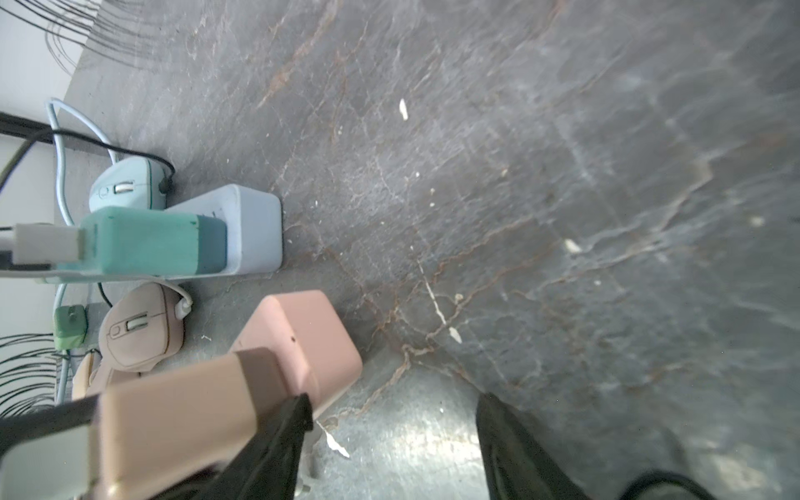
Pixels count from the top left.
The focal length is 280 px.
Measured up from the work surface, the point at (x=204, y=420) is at 65 millimetres.
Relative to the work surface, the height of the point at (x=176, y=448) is 72 millimetres.
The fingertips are 22 millimetres off the work surface.
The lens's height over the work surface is 103 millimetres.
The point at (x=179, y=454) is 71 millimetres above the work surface.
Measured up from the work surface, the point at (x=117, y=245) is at 70 millimetres.
